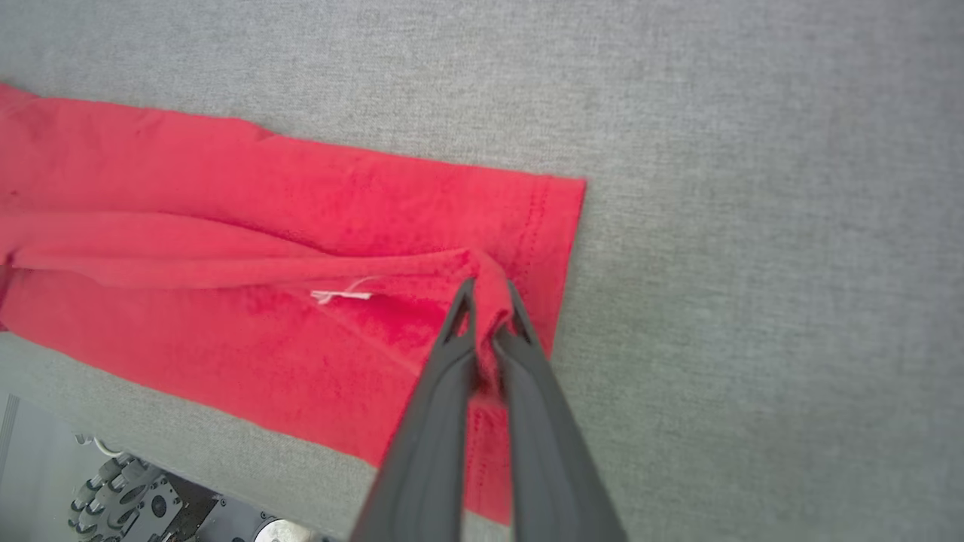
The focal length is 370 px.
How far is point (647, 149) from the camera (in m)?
0.136
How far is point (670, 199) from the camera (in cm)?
13.3
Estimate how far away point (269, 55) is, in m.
0.180
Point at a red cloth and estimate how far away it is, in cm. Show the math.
Location: (185, 217)
Opposite edges: (242, 417), (291, 139)
Size in the image = √((291 - 242)² + (417 - 139)²) = 282 px
True size ≈ 13.4 cm
Depth = focal length · true size / size in the image = 370 · 13.4 / 282 = 17.6 cm
